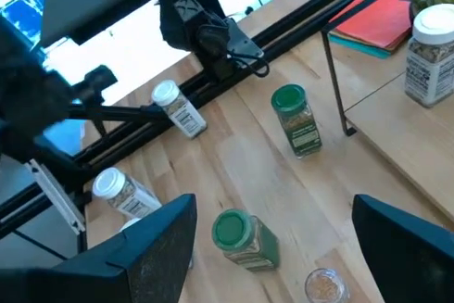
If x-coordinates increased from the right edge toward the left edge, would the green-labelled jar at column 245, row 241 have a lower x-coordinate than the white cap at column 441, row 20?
no
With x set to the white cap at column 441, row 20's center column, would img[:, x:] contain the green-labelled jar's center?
no
